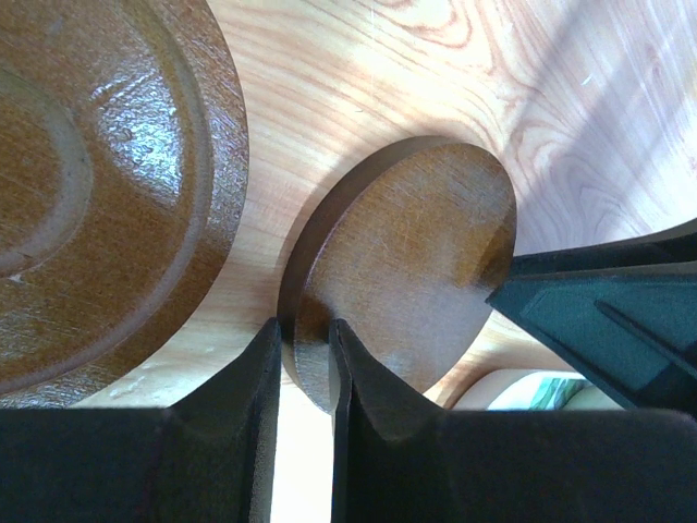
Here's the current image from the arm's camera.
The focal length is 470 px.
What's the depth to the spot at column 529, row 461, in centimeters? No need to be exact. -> 3
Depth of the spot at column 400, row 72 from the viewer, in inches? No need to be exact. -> 6
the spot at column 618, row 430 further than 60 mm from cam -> no
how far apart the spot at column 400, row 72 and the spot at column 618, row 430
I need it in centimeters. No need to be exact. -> 13
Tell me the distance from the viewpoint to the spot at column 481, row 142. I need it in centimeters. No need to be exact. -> 18
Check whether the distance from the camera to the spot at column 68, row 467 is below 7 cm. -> yes
